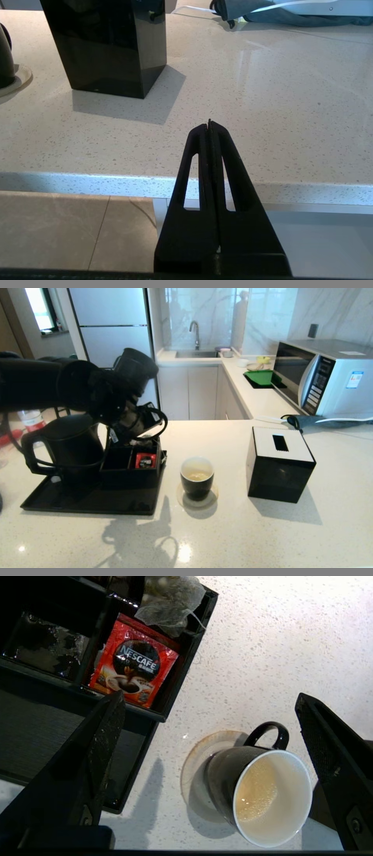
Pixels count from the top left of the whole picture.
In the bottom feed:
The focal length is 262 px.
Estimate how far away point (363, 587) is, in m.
0.43
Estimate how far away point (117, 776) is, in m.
0.29
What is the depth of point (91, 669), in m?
0.24
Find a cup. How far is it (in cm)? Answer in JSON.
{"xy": [265, 795], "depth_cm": 28.9}
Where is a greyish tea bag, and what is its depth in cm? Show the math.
Pixel: (169, 601)
Opposite edges: (144, 588), (192, 611)
Size in pixels = √((192 - 144)² + (611 - 588)²) = 53 px
True size ≈ 4.3 cm
Depth = focal length × true size / size in pixels = 262 × 4.3 / 53 = 21.3 cm
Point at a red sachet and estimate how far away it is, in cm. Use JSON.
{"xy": [134, 668], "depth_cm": 25.4}
